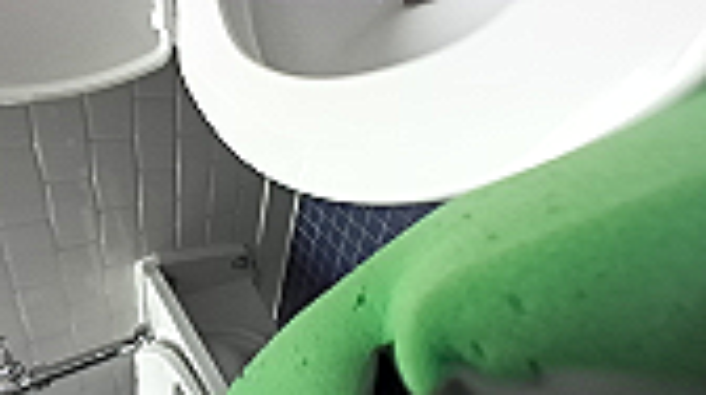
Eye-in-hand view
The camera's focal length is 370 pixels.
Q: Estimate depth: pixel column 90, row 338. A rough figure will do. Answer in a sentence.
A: The z-distance from the camera to pixel column 90, row 338 is 87 cm.
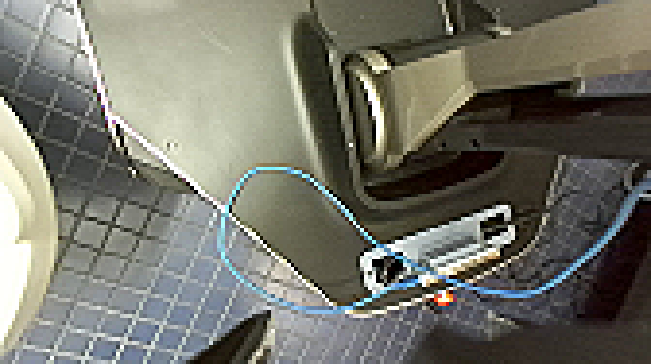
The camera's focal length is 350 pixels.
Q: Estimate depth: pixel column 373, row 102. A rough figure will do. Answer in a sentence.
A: The z-distance from the camera to pixel column 373, row 102 is 31 cm.
